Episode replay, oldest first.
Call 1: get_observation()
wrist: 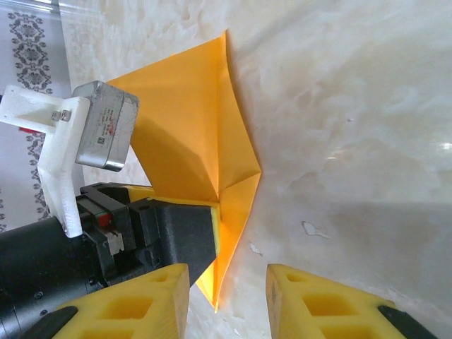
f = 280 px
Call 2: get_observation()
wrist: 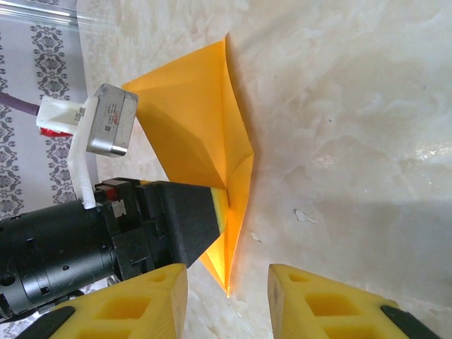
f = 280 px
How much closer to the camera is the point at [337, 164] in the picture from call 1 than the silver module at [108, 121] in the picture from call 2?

1.7in

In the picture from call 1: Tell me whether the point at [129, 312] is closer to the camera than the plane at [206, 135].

yes

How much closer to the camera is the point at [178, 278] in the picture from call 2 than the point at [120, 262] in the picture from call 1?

2.4in

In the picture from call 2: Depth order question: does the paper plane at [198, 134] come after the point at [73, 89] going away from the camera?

no

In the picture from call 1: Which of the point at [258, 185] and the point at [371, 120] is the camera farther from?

the point at [258, 185]

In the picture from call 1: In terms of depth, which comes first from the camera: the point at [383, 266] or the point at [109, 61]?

the point at [383, 266]

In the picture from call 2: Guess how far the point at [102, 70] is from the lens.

21.6in

